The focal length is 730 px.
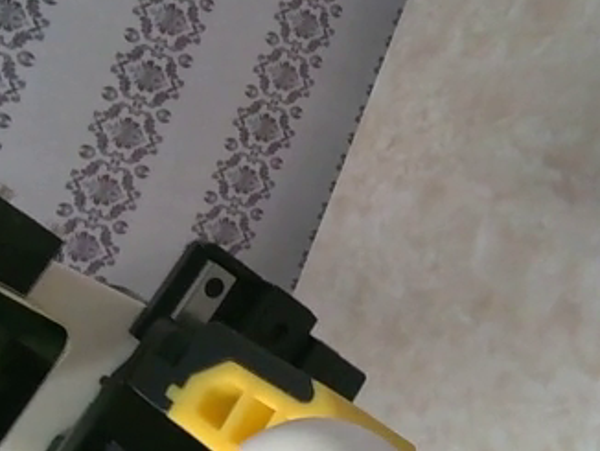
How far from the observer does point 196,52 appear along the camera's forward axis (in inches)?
29.42

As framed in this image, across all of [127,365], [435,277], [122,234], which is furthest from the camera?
[122,234]

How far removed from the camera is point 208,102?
762 mm

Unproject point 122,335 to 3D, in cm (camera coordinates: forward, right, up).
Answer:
(20.8, -5.0, -3.1)

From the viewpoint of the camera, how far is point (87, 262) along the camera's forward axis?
739 millimetres

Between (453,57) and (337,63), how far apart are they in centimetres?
19.1

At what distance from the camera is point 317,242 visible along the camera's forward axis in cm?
75.7

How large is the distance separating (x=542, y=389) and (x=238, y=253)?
425 mm

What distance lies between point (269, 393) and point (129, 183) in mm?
608

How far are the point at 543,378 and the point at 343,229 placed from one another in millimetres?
308

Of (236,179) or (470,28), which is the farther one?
(236,179)

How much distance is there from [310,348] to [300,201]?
60.8cm

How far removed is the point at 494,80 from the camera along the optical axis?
0.592 metres

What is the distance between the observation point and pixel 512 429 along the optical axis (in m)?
0.461

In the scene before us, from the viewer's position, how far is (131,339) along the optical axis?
0.210 m

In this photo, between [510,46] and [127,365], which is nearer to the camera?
[127,365]

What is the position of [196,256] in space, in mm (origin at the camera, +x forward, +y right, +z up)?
(212, -30, -9)

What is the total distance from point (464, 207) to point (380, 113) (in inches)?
7.67

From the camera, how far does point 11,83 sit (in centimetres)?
68.1

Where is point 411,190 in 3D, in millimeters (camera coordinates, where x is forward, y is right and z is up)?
(644, 100, 31)

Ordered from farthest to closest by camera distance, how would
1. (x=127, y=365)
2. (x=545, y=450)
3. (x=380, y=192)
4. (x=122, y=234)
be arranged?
(x=122, y=234)
(x=380, y=192)
(x=545, y=450)
(x=127, y=365)

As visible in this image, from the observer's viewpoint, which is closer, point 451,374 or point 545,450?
point 545,450

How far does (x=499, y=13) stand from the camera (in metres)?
0.614
